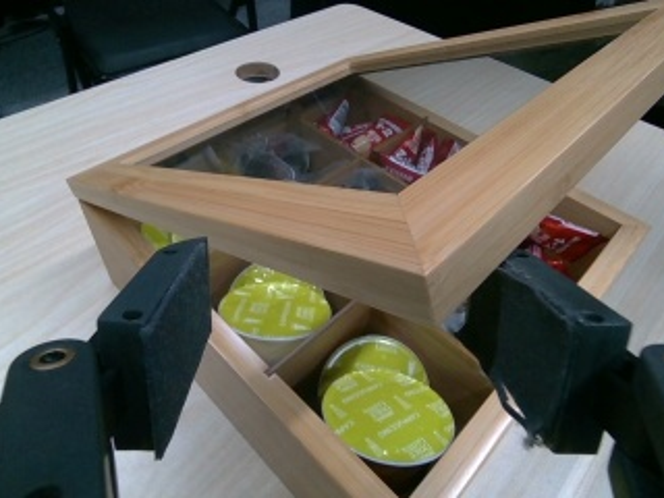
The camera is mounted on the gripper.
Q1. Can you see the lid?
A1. Yes.

